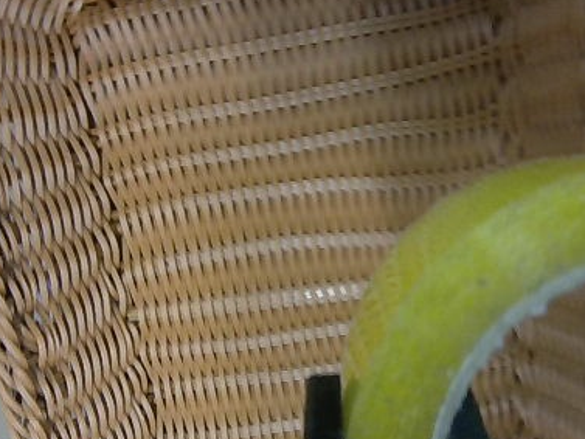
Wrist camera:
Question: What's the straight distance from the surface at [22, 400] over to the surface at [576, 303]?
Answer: 222 millimetres

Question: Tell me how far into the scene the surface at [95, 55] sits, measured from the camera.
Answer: 315 millimetres

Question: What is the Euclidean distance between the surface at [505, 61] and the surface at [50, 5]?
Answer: 184 millimetres

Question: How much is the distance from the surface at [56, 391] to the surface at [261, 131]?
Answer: 138 millimetres

